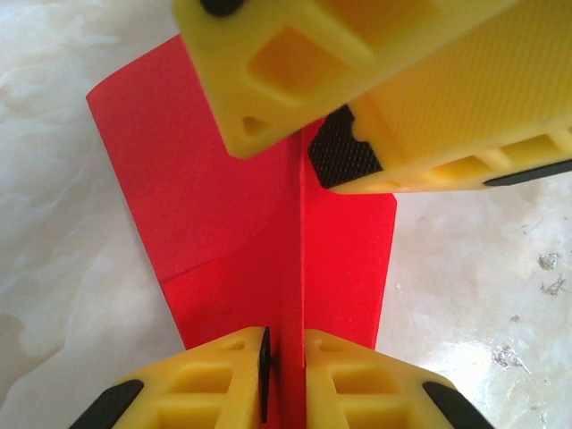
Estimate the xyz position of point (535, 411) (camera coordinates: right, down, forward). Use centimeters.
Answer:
(8.9, 6.8, 12.2)

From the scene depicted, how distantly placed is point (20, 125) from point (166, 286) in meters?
0.093

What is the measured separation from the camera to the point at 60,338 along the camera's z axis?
0.379ft

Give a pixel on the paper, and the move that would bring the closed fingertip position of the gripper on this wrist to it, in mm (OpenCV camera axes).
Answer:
[223,223], offset (-22, -32, 41)

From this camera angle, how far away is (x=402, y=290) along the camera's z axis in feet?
0.437

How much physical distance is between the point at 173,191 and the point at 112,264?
0.035 meters

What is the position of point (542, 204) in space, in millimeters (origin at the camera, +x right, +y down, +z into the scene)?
(116, -6, 154)

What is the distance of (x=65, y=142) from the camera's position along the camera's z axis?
142 mm

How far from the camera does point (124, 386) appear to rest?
0.062 meters

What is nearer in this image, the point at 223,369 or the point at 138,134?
the point at 223,369

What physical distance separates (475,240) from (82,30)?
201 mm

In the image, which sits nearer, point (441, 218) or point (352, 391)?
point (352, 391)

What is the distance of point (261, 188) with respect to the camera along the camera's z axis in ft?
0.458

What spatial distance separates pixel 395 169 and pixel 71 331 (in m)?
0.115

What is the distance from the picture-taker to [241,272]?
0.420ft

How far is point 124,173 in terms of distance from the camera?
13.9cm

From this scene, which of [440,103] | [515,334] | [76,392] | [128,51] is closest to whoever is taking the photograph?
[440,103]

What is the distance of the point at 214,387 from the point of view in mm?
73
